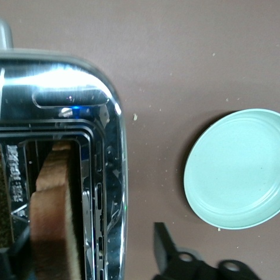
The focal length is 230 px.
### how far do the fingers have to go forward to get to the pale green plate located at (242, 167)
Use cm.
roughly 20.7 cm

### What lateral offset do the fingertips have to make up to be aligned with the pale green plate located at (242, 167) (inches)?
right: 8.8 in

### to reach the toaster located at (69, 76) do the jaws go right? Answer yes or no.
no

